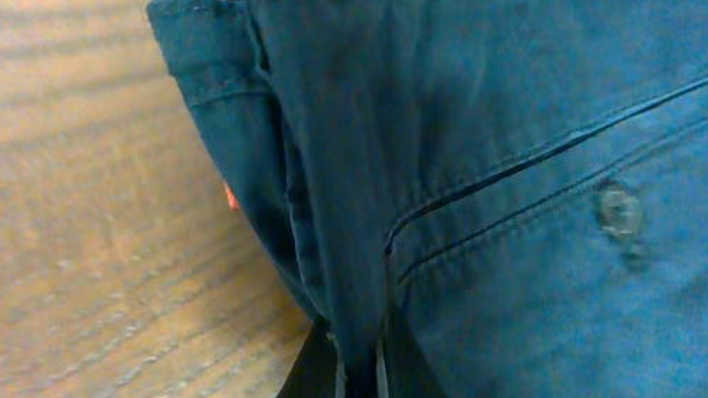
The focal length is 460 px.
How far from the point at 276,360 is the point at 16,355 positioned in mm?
77

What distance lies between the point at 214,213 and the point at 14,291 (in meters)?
0.064

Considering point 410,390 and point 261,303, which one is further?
point 261,303

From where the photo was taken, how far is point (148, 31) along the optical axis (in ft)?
0.528

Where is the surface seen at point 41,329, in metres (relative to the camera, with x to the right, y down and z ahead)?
(-0.095, 0.040, 0.140)

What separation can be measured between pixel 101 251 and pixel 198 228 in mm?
31

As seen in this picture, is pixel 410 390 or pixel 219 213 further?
pixel 219 213

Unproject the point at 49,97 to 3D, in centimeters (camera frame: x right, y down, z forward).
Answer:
(-10.3, -3.4, 15.3)

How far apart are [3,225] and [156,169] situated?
0.161 feet

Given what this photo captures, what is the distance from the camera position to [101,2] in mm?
161

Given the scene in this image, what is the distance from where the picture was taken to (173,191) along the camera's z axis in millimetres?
151

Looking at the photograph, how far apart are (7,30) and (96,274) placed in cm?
9.2

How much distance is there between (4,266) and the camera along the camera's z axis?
0.467ft

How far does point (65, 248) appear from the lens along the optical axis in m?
0.145

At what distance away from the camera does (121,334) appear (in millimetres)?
142

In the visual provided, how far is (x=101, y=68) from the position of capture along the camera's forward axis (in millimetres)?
157

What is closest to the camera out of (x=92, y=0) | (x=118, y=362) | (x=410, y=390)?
(x=410, y=390)

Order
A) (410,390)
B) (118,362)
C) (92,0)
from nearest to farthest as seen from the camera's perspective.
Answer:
(410,390) < (118,362) < (92,0)

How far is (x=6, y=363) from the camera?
13.8 centimetres

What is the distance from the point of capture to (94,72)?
15.6 cm

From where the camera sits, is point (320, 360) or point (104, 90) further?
point (104, 90)

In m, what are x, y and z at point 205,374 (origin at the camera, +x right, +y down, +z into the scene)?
(-0.045, 0.054, 0.142)

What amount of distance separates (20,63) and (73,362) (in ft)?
0.332
